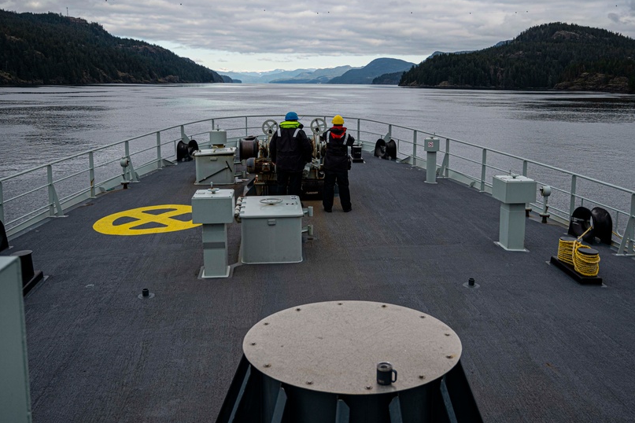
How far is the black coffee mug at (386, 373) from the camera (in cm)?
263.1
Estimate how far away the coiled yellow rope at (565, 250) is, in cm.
698.4
